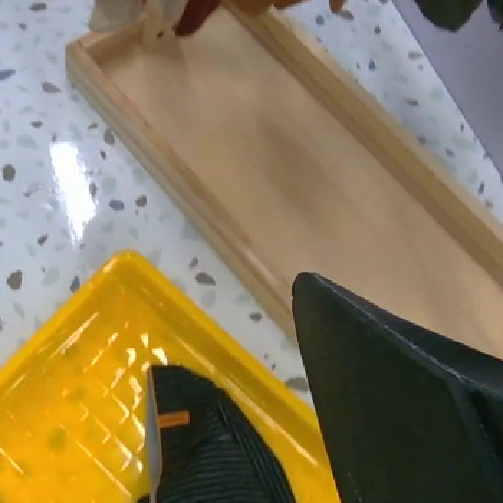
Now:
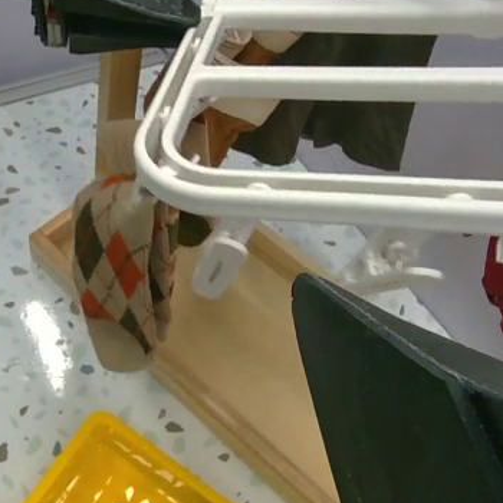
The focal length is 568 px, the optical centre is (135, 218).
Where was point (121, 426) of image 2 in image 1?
[148, 269]
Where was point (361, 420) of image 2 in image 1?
on the gripper
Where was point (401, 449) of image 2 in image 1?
on the gripper
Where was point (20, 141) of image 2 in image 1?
out of view
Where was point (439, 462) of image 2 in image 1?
on the gripper
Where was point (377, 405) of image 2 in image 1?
on the gripper
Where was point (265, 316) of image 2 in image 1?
[324, 174]
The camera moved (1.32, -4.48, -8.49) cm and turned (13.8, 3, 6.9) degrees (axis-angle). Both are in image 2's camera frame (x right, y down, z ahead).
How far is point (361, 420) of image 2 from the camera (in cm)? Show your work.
Match in image 1: it moves with the camera, so can't triangulate
Estimated depth: about 10.6 cm
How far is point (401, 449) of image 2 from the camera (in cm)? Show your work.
Match in image 1: it moves with the camera, so can't triangulate
Estimated depth: about 9.0 cm
